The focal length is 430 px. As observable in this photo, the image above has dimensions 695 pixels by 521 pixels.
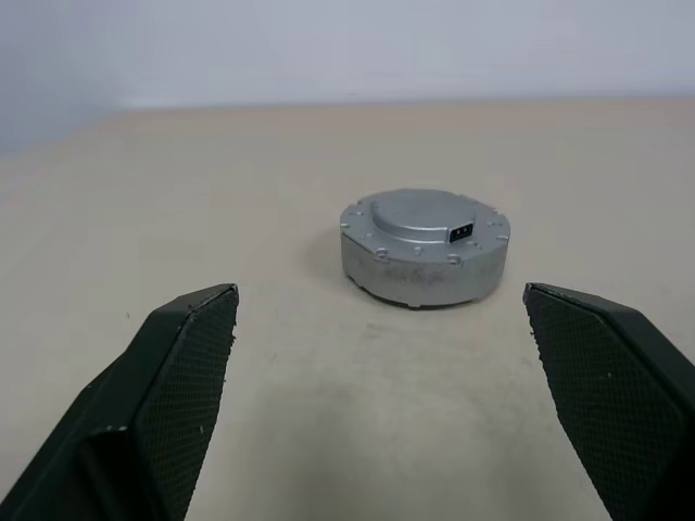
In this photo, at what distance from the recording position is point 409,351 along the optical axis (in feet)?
0.632

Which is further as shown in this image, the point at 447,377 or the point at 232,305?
the point at 447,377

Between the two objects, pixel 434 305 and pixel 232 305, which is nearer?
pixel 232 305

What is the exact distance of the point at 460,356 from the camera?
0.187m

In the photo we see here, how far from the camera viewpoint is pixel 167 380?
0.063 m

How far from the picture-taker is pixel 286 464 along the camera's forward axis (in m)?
0.146

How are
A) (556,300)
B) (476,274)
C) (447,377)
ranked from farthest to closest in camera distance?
(476,274) → (447,377) → (556,300)

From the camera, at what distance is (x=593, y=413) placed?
7.4 centimetres

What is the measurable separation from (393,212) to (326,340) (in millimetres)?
76

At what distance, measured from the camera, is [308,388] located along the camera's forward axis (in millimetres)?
177

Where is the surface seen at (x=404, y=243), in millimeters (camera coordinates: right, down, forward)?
(31, -9, 213)

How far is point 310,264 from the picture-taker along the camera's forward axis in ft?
0.860

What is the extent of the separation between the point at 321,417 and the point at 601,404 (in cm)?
11.2

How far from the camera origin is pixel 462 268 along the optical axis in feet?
0.666

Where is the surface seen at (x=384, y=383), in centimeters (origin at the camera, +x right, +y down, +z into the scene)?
(1.8, 5.1, 17.7)

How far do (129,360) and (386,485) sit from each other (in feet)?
0.343

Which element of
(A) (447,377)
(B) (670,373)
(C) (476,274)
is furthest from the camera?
(C) (476,274)

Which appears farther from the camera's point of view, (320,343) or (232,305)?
(320,343)

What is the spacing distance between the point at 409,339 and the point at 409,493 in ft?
0.249

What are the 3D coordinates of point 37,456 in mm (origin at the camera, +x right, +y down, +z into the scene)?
(-39, 25, 54)

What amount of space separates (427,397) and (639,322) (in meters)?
0.108

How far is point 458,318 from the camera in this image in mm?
210

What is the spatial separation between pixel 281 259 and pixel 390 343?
101 mm
